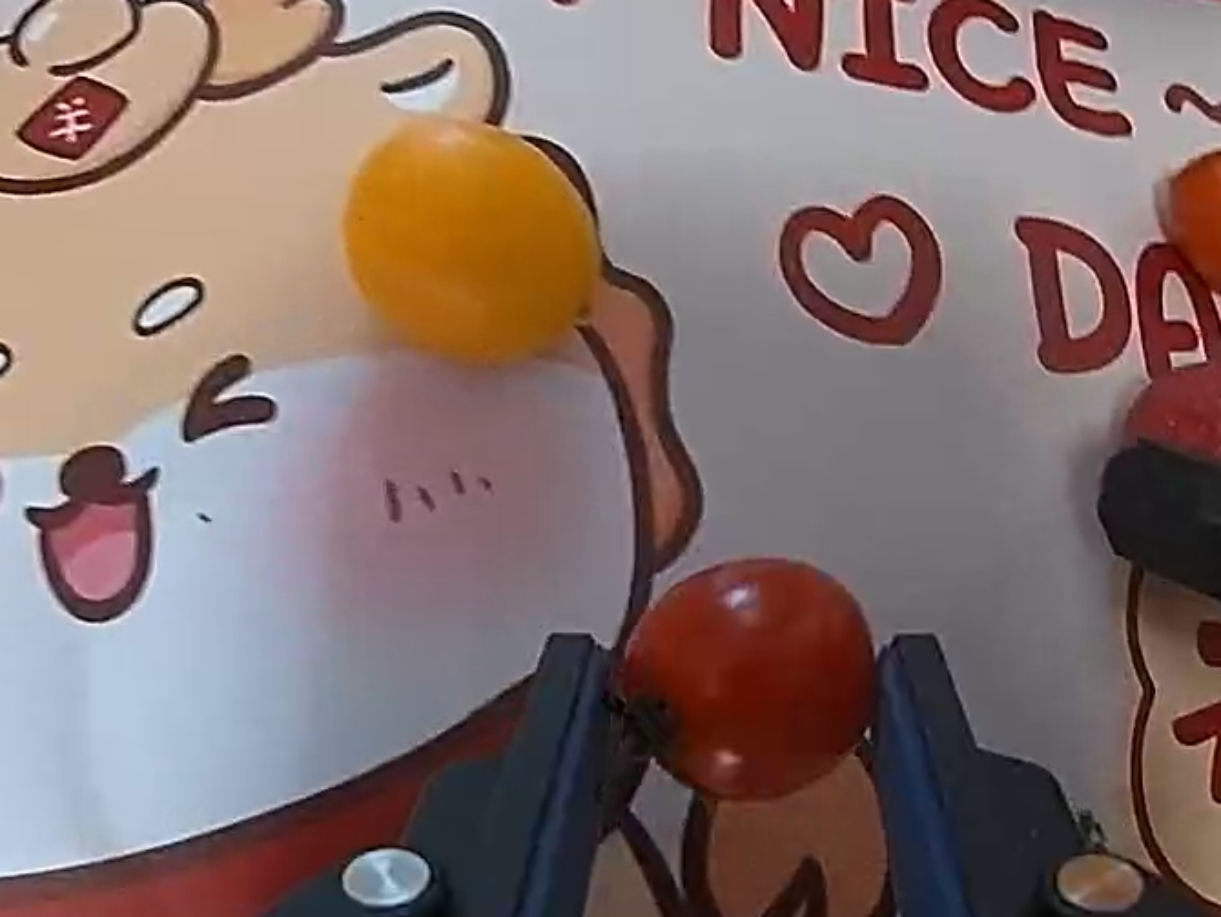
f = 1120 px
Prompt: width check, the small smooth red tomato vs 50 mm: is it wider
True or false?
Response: False

